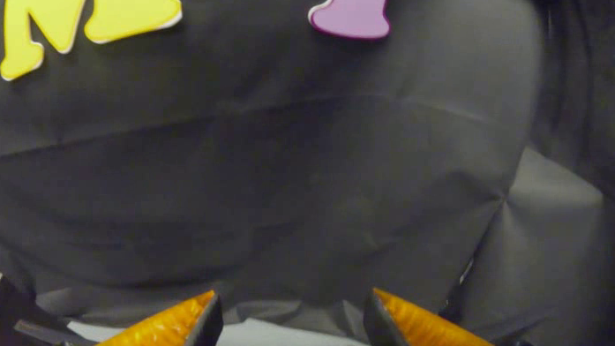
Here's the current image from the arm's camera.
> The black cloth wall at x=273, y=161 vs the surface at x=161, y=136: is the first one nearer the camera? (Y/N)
N
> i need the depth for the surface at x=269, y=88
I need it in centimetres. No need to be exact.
42 cm
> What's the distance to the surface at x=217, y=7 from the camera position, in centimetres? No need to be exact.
31 cm
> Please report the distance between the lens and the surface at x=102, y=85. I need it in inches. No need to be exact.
13 in
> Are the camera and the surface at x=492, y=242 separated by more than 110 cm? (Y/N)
N
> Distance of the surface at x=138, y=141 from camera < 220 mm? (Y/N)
N
